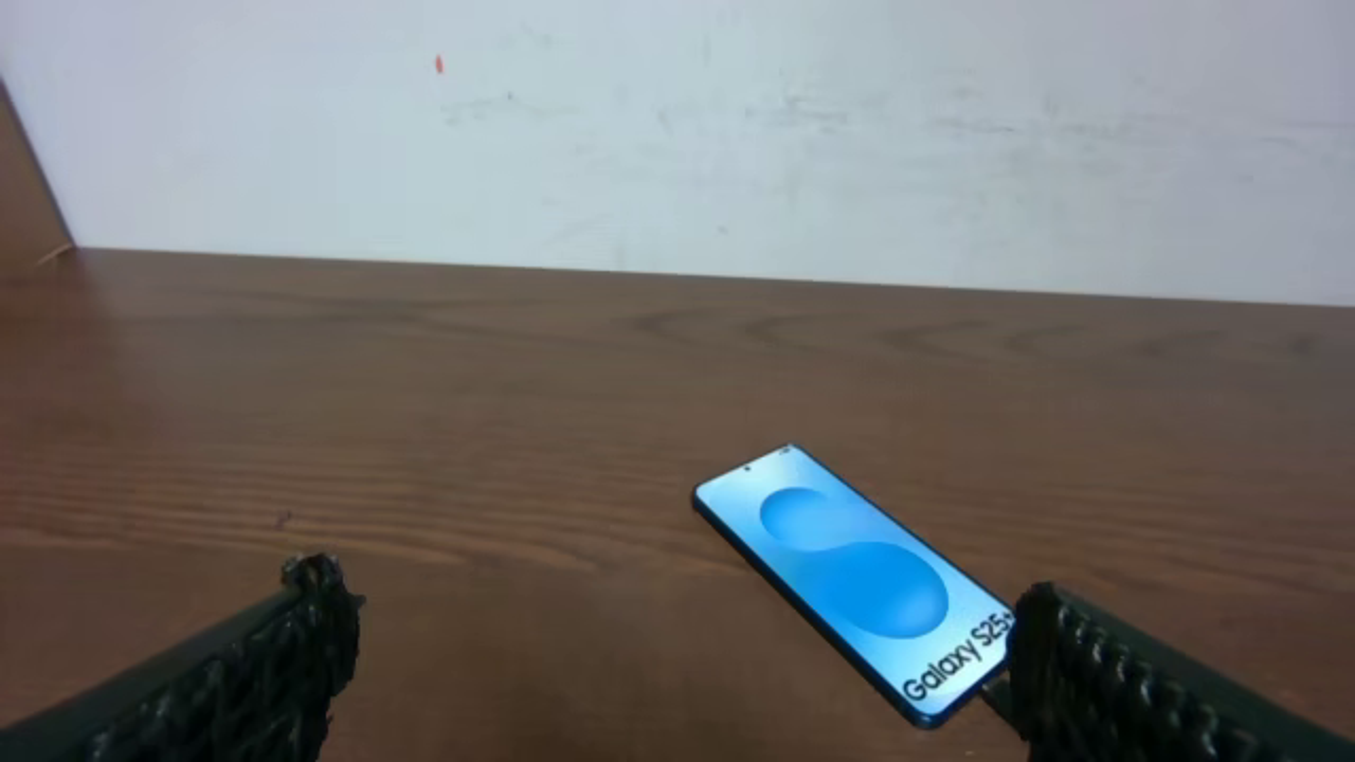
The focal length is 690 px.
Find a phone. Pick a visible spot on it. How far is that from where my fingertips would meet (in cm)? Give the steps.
Where the fingertips would meet: pixel (675, 625), depth ≈ 9.5 cm
Phone: pixel (915, 623), depth ≈ 29.0 cm
Ahead = object depth − fingertip depth = 29.0 − 9.5 = 19.5 cm
Right of the fingertips ≈ 10.0 cm
Down from the fingertips ≈ 6.9 cm
Total distance = √(ahead² + right² + down²) = √(19.5² + 10.0² + 6.9²) = 23.0 cm
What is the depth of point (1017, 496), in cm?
37.8
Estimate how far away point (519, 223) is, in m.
0.59
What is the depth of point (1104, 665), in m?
0.08
